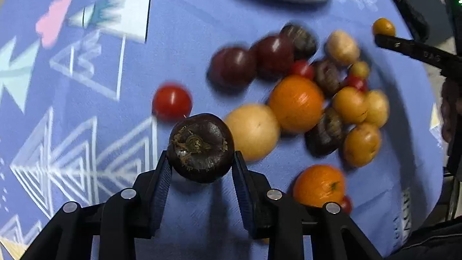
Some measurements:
If the red cherry tomato at 171,100 were picked up and set down at the tan round fruit at 252,125, it would have traveled across the image to the right.
The way the dark brown fruit at 200,150 must go, vertically in the frame, to land at the red cherry tomato at 171,100 is up.
The translation of the tan round fruit at 252,125 that puts it where the dark brown fruit at 200,150 is, in camera coordinates, is 36 millimeters left, 11 millimeters down and 29 millimeters back.
